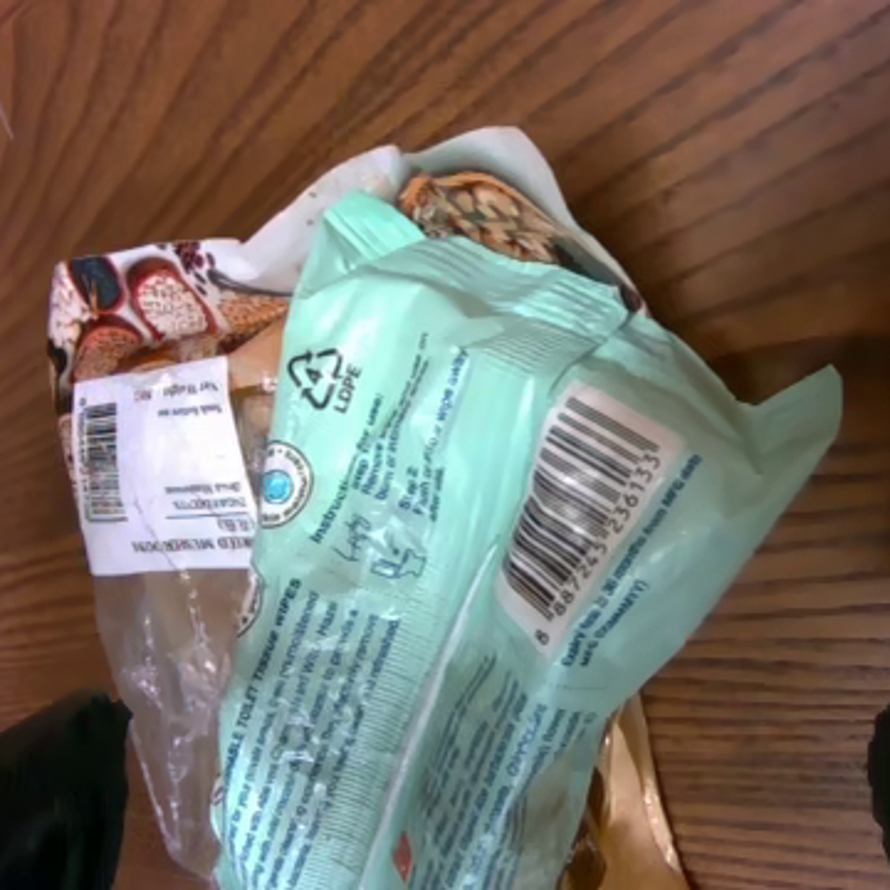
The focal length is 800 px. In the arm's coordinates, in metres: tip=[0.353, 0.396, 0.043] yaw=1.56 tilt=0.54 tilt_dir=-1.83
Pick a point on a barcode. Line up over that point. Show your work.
Barcode: pixel (587, 495)
Where the gripper would land: (519, 733)
Offset right in the image ≈ 0.004 m
Offset up in the image ≈ 0.028 m
Image right, in the arm's axes = (cos(yaw), sin(yaw)) = (cos(1.56), sin(1.56)) = (0.011, 1.000)
Image up, in the arm's axes = (-sin(yaw), cos(yaw)) = (-1.000, 0.011)
Move = offset right · image right + offset up · image up = 0.004 · (0.011, 1.000) + 0.028 · (-1.000, 0.011) = (-0.028, 0.004) m
Goal = tip + move = (0.353, 0.396) + (-0.028, 0.004) = (0.325, 0.400) m
Length of the move = √((-0.028)² + 0.004²) = 0.028 m
Lined up before moving (within 0.02 m)? 0.028 ≥ 0.02, so no
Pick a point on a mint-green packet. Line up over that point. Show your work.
Mint-green packet: pixel (453, 545)
Where the gripper would land: (519, 733)
Offset right in the image ≈ -0.018 m
Offset up in the image ≈ 0.016 m
Image right, in the arm's axes = (cos(yaw), sin(yaw)) = (cos(1.56), sin(1.56)) = (0.011, 1.000)
Image up, in the arm's axes = (-sin(yaw), cos(yaw)) = (-1.000, 0.011)
Move = offset right · image right + offset up · image up = -0.018 · (0.011, 1.000) + 0.016 · (-1.000, 0.011) = (-0.016, -0.018) m
Goal = tip + move = (0.353, 0.396) + (-0.016, -0.018) = (0.337, 0.378) m
Length of the move = √((-0.016)² + (-0.018)²) = 0.024 m
Lined up before moving (within 0.02 m)? 0.024 ≥ 0.02, so no
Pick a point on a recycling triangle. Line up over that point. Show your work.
Recycling triangle: pixel (322, 374)
Where the gripper would land: (519, 733)
Offset right in the image ≈ -0.042 m
Offset up in the image ≈ 0.036 m
Image right, in the arm's axes = (cos(yaw), sin(yaw)) = (cos(1.56), sin(1.56)) = (0.011, 1.000)
Image up, in the arm's axes = (-sin(yaw), cos(yaw)) = (-1.000, 0.011)
Move = offset right · image right + offset up · image up = -0.042 · (0.011, 1.000) + 0.036 · (-1.000, 0.011) = (-0.036, -0.042) m
Goal = tip + move = (0.353, 0.396) + (-0.036, -0.042) = (0.317, 0.354) m
Length of the move = √((-0.036)² + (-0.042)²) = 0.055 m
Lined up before moving (within 0.02 m)? 0.055 ≥ 0.02, so no
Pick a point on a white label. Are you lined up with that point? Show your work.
White label: pixel (159, 470)
Where the gripper would land: (519, 733)
Offset right in the image ≈ -0.089 m
Offset up in the image ≈ 0.012 m
Image right, in the arm's axes = (cos(yaw), sin(yaw)) = (cos(1.56), sin(1.56)) = (0.011, 1.000)
Image up, in the arm's axes = (-sin(yaw), cos(yaw)) = (-1.000, 0.011)
Move = offset right · image right + offset up · image up = -0.089 · (0.011, 1.000) + 0.012 · (-1.000, 0.011) = (-0.013, -0.089) m
Goal = tip + move = (0.353, 0.396) + (-0.013, -0.089) = (0.340, 0.307) m
Length of the move = √((-0.013)² + (-0.089)²) = 0.090 m
Lined up (within 0.02 m)? 0.090 ≥ 0.02, so no
